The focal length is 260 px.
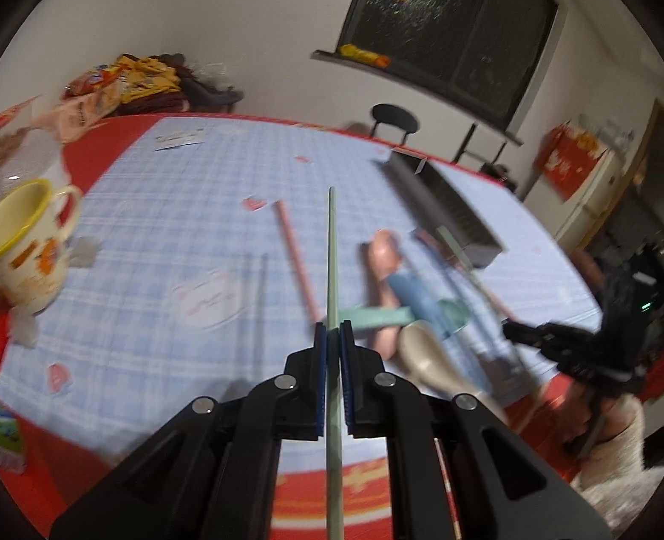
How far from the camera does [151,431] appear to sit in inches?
4.43

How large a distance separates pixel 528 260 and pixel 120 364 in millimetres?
636

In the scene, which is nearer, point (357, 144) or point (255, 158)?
point (255, 158)

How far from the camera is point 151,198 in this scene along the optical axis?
24.9cm

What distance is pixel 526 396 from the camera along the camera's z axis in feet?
0.675

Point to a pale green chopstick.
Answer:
(332, 249)

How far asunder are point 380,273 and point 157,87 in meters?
0.801

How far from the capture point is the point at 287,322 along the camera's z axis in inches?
7.96

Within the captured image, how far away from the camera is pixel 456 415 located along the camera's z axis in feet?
0.203

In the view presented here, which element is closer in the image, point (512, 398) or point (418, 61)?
point (512, 398)

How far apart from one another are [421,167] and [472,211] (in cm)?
18.0

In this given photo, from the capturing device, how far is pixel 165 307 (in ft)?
0.574

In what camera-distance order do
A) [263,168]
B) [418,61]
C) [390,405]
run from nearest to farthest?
[390,405] → [263,168] → [418,61]

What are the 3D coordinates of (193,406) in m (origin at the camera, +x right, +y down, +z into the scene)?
(-0.042, 0.041, 0.063)

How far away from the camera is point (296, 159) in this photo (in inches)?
15.85

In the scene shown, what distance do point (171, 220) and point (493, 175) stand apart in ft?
5.310

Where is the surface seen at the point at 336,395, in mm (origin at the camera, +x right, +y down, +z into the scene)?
(2, 49, 95)

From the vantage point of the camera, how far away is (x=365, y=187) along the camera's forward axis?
39.7 cm
